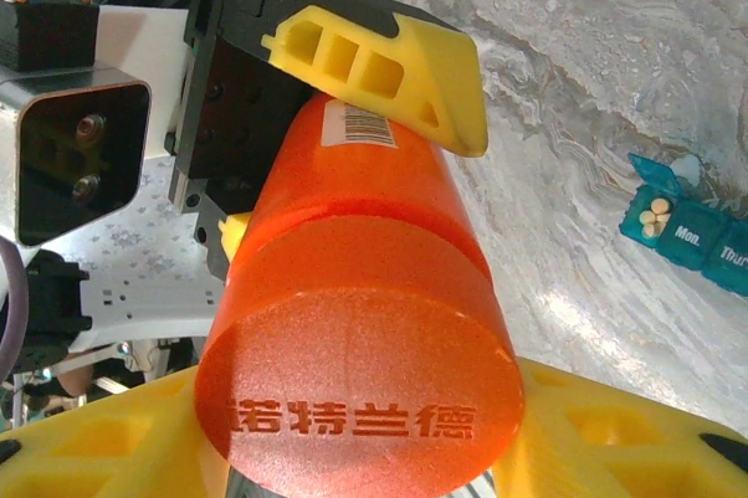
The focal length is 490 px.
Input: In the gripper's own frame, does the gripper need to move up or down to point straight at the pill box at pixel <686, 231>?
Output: In the gripper's frame, pointing straight at the pill box at pixel <686, 231> requires the gripper to move down.
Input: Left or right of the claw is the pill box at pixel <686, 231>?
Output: Right, I think.
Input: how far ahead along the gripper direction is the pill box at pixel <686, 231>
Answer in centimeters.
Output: The pill box at pixel <686, 231> is 19.9 cm ahead.
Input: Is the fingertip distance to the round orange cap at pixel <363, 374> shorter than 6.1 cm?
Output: Yes
